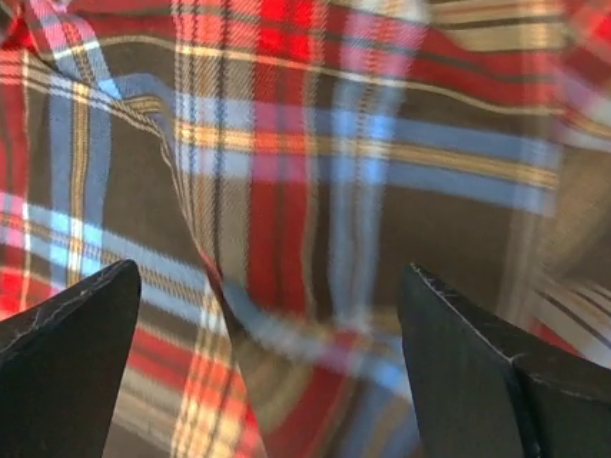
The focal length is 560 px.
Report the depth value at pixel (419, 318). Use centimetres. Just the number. 12.5
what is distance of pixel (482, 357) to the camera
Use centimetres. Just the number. 8.7
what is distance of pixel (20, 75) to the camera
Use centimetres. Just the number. 20.2
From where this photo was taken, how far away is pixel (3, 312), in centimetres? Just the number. 22.4
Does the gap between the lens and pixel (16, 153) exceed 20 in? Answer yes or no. no
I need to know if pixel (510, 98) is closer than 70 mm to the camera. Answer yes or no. no
